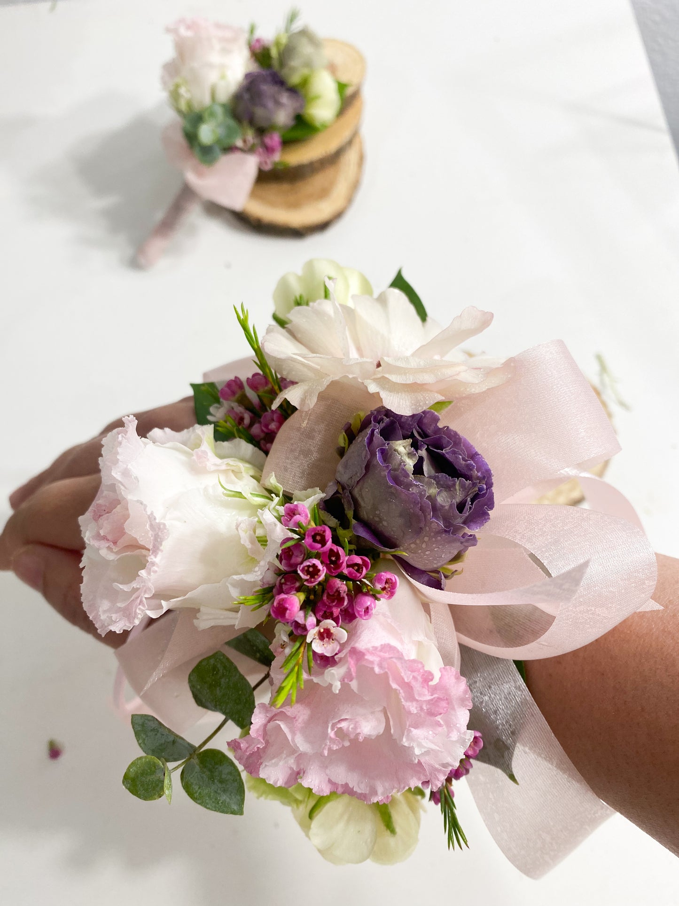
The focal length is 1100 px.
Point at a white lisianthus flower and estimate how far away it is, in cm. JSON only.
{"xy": [379, 352], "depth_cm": 26.9}
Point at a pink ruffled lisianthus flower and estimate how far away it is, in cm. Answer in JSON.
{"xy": [367, 713], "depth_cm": 24.4}
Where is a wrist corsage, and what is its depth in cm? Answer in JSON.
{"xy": [367, 572], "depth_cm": 25.6}
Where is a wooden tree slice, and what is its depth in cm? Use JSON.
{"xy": [307, 197], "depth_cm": 50.5}
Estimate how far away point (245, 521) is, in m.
0.256
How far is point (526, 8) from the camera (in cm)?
58.6
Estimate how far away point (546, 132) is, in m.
0.549
